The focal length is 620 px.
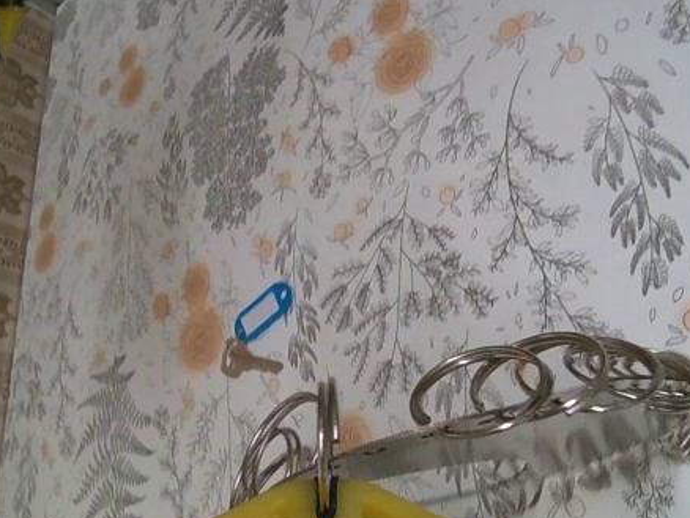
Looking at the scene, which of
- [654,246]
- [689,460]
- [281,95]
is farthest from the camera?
[281,95]

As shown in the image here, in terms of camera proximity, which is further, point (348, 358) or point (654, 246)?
point (348, 358)

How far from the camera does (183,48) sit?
0.531m

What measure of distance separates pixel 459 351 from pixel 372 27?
21.9 cm

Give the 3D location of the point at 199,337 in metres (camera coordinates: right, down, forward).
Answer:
(-0.100, 0.054, 0.413)

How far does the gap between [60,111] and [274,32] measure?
321 mm

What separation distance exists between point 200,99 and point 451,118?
237mm

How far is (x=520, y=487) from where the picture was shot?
26.1cm

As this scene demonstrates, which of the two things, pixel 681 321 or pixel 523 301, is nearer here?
pixel 681 321

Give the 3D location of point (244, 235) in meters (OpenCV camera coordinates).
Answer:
(-0.068, -0.016, 0.414)

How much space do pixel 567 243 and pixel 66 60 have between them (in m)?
0.612

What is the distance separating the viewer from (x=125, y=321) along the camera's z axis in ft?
1.545

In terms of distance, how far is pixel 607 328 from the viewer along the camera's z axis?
0.259m

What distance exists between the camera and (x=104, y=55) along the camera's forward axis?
62.2 cm

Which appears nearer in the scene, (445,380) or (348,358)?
(445,380)

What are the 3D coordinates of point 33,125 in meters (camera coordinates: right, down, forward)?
(-0.369, -0.159, 0.714)

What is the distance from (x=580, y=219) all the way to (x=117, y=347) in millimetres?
351

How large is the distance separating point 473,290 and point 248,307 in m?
0.154

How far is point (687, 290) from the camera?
246mm

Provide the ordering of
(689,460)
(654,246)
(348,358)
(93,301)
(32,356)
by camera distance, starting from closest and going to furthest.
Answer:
1. (689,460)
2. (654,246)
3. (348,358)
4. (93,301)
5. (32,356)

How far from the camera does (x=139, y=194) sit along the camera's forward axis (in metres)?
0.510

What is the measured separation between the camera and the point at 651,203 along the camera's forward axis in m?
0.264

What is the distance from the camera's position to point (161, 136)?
20.24 inches
